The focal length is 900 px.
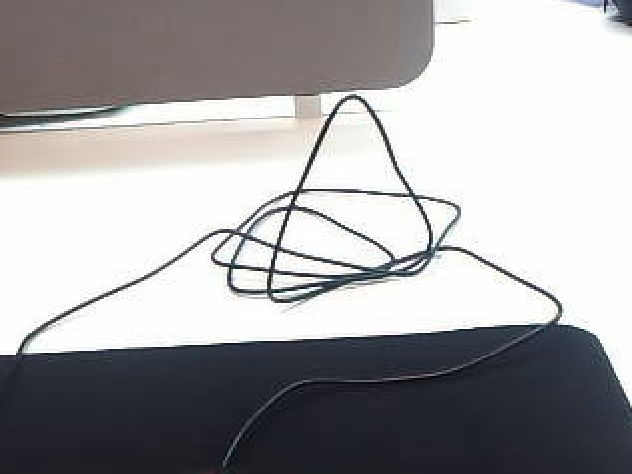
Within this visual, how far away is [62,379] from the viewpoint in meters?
0.419

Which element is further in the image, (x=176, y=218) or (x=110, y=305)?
(x=176, y=218)

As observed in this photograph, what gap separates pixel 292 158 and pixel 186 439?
1.038 feet

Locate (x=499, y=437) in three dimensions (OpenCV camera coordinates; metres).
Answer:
(0.072, 0.079, 0.361)

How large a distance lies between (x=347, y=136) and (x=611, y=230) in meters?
0.233

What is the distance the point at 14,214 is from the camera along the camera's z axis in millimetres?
605

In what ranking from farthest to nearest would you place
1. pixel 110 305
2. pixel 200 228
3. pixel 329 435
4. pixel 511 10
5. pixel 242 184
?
pixel 511 10, pixel 242 184, pixel 200 228, pixel 110 305, pixel 329 435

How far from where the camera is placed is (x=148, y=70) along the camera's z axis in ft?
2.341

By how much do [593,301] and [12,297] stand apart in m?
0.309

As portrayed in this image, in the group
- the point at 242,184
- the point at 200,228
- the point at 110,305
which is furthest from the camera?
the point at 242,184

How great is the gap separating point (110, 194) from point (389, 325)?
0.262 m

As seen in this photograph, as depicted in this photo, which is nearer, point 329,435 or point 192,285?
point 329,435

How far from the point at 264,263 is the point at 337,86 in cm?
24.2

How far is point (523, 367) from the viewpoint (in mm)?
401

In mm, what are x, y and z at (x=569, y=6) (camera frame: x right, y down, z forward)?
(270, -247, 983)

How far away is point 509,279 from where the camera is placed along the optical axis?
477mm

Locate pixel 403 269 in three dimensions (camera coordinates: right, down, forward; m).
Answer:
(0.048, 0.018, 0.493)

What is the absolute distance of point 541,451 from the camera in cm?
35.2

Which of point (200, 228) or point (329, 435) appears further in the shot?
point (200, 228)

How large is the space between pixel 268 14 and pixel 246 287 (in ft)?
0.908

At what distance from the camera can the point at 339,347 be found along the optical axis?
425 millimetres

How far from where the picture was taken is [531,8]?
98.8 centimetres

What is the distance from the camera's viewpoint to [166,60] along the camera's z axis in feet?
2.322
